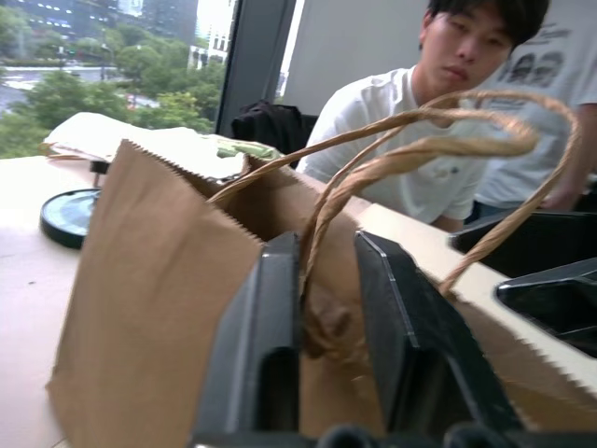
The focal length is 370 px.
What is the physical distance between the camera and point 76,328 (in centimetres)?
17.7

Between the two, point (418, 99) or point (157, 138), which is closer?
point (157, 138)

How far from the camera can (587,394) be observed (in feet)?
0.326

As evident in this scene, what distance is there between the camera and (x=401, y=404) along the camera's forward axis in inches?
2.59

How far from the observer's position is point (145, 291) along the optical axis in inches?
5.19

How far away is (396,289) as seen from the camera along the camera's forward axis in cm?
7.1

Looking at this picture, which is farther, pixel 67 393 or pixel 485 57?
pixel 485 57

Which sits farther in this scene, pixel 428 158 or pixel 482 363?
pixel 428 158

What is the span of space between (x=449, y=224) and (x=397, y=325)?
885 millimetres

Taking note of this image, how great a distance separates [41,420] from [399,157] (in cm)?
21.8

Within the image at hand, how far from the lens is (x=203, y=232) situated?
119mm

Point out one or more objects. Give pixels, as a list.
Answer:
- tan cord handle [411,153]

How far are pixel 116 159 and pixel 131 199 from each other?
27 millimetres

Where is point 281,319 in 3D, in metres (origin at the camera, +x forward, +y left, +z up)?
(0.064, 0.003, -0.016)

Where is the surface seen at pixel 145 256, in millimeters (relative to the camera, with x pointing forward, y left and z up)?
(134, 55, -11)

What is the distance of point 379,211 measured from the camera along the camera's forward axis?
0.762 meters

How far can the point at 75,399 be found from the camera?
0.584ft

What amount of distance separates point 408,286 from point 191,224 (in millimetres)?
77
